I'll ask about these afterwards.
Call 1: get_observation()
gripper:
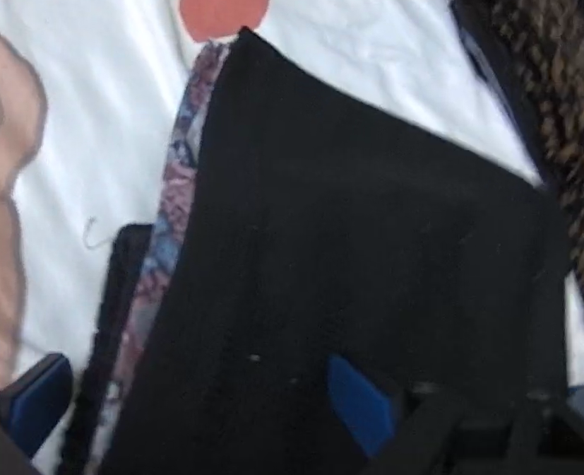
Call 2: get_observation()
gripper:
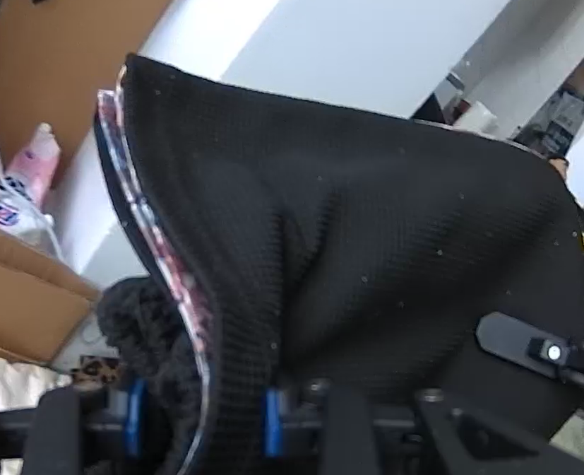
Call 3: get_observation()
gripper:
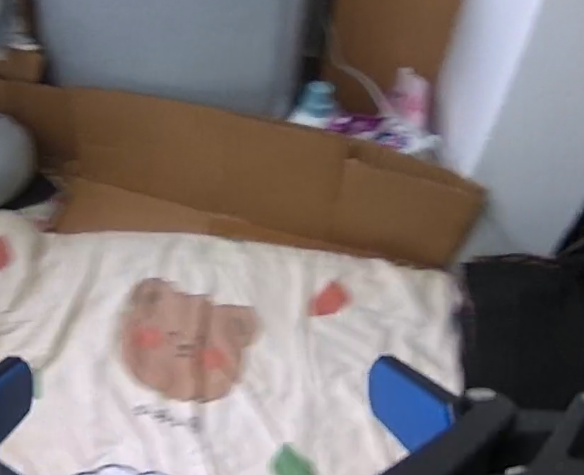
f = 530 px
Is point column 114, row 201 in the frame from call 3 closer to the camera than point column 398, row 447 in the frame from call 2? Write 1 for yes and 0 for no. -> 0
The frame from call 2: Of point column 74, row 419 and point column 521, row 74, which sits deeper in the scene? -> point column 521, row 74
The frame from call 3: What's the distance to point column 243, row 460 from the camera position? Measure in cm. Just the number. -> 63.8
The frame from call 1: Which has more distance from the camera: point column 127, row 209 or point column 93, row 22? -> point column 93, row 22
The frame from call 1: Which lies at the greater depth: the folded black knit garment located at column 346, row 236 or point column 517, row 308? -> point column 517, row 308
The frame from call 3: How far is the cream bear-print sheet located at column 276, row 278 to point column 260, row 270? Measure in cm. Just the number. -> 3.0
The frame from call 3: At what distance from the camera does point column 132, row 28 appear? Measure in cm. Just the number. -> 76.1
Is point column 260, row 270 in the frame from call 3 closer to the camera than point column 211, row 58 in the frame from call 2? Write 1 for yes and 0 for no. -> 0
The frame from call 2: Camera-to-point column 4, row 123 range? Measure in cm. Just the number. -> 78.0
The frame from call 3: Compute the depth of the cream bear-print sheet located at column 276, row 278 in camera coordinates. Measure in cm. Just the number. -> 85.0
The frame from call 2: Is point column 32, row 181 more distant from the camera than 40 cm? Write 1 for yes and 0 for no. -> 1
